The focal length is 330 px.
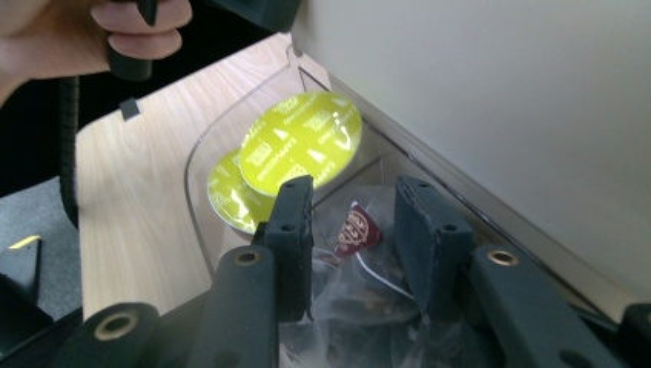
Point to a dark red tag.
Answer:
[356, 229]

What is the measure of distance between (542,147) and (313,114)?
3.54 inches

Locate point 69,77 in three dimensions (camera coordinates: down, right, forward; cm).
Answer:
(-7.7, -18.6, 24.1)

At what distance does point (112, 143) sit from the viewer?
37.9 centimetres

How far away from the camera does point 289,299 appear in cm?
7.6

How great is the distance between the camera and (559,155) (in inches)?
2.60

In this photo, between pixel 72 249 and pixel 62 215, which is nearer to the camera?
pixel 72 249

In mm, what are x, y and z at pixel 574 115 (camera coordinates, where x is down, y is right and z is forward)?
(-12, 46, 60)

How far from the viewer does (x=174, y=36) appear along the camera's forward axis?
8.00 inches

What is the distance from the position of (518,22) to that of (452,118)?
0.029 m

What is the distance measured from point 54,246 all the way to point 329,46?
5.054ft

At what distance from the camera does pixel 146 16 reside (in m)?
0.153

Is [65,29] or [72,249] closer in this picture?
[65,29]

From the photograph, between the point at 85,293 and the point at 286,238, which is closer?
the point at 286,238

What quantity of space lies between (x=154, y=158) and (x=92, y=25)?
0.552 ft

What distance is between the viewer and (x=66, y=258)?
47.10 inches

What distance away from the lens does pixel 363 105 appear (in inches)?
5.06

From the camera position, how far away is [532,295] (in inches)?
2.31
